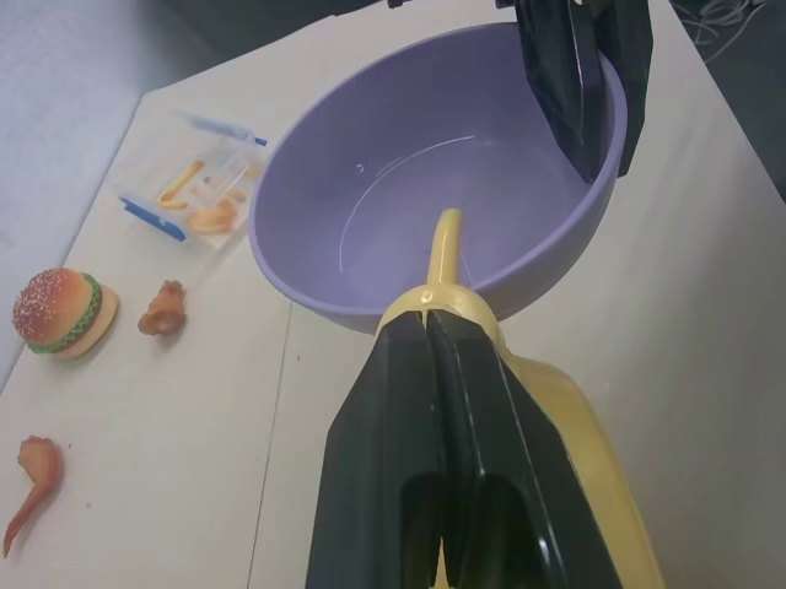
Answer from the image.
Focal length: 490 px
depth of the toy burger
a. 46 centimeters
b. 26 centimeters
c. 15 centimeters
a
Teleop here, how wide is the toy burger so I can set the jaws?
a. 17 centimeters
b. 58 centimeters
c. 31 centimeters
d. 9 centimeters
d
